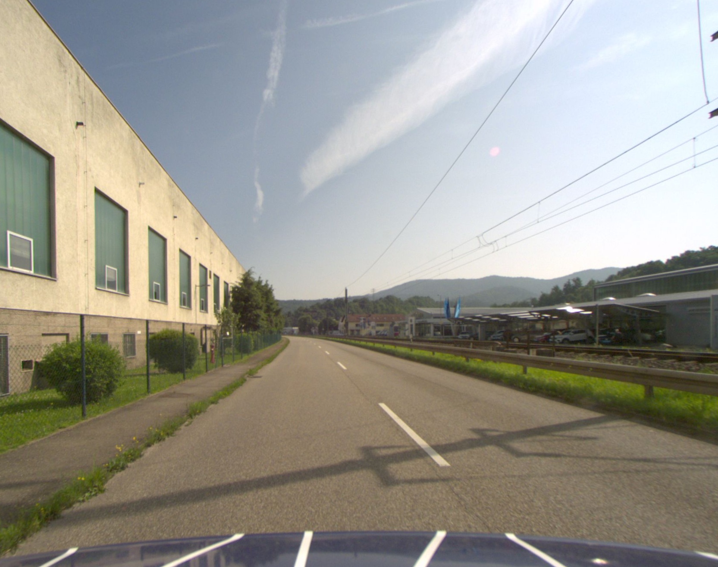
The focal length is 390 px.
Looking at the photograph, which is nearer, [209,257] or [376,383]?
[376,383]

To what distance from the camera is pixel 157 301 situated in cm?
2102

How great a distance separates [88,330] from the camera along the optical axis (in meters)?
13.2

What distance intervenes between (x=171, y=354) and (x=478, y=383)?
10110mm

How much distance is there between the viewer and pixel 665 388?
23.0 ft

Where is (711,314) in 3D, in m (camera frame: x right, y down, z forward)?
(26.46, 2.69, 33.76)

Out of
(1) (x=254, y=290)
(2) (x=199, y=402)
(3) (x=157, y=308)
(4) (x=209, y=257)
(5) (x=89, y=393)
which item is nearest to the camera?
(5) (x=89, y=393)

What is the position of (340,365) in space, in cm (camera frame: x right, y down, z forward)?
(-102, 392, 1840)

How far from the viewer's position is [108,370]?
7497 mm

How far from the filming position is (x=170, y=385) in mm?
10821

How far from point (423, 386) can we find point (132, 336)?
45.3ft

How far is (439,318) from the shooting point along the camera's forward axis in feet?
240

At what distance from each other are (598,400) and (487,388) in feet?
10.0

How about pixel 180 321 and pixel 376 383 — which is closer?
pixel 376 383

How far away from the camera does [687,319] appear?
35.5m

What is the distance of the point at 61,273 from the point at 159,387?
17.7ft

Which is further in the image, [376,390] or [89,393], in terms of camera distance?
[376,390]

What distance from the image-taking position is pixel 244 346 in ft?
85.9

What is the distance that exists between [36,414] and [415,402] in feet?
26.5

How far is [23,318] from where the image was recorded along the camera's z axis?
9.89 m

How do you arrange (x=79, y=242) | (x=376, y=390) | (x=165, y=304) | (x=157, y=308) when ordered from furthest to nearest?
(x=165, y=304)
(x=157, y=308)
(x=79, y=242)
(x=376, y=390)

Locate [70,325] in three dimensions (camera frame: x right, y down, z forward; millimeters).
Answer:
(-9813, 1382, 12066)

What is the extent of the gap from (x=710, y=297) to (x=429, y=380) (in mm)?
32151
